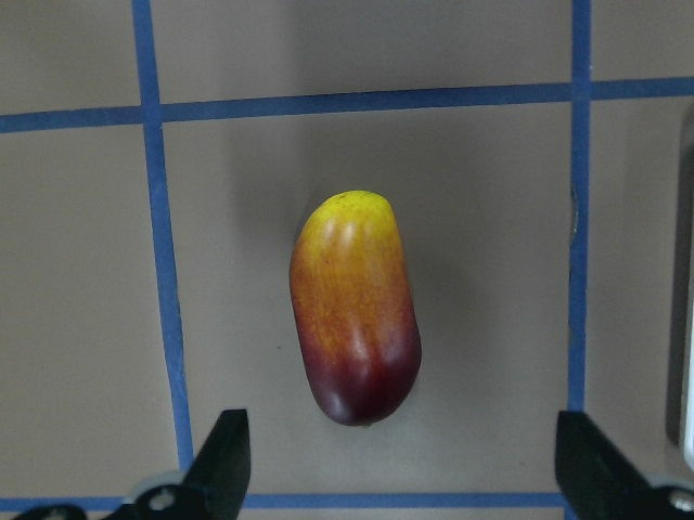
the depth at point [100, 465]? -> Maybe 33.2 centimetres.
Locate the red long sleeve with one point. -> No red long sleeve in view, so I can't say.
At which pixel can you see the mango, and how far away, in cm? -> [356, 308], 25.9 centimetres
